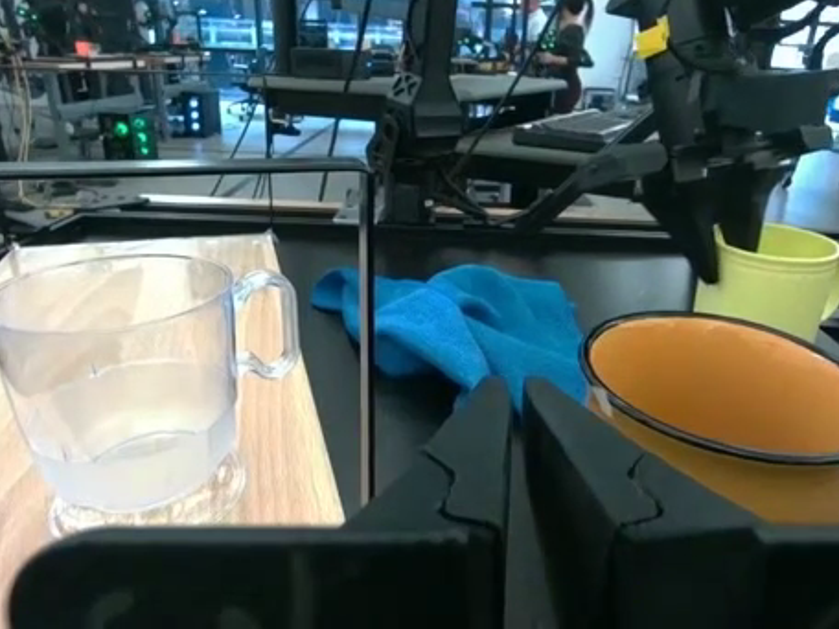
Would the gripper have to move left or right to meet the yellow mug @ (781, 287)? From what I can see, right.
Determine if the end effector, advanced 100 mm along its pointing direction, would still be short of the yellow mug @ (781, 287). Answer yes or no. yes
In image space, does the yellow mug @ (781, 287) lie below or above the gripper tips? The yellow mug @ (781, 287) appears above the gripper tips in the image.
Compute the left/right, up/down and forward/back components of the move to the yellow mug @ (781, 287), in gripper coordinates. Move the gripper 198 mm right, 67 mm down and 273 mm forward.
